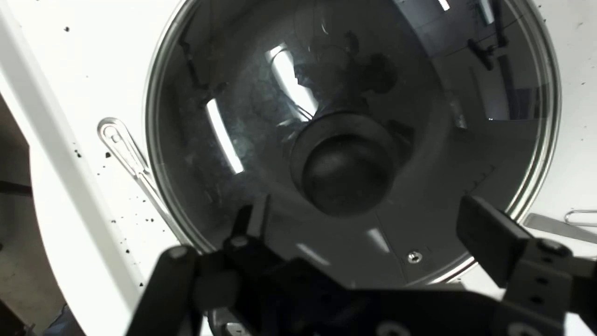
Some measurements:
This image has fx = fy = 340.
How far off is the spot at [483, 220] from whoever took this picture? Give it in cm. Depth: 13.8 centimeters.
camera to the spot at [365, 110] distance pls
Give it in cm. Roughly 30.0 centimeters.
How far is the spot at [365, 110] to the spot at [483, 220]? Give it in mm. They're about 178 millimeters apart.
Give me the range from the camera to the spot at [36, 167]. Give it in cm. The spot at [36, 167] sits about 36.6 centimeters away.
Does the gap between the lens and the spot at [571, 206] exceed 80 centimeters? no
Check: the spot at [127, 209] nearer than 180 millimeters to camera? no
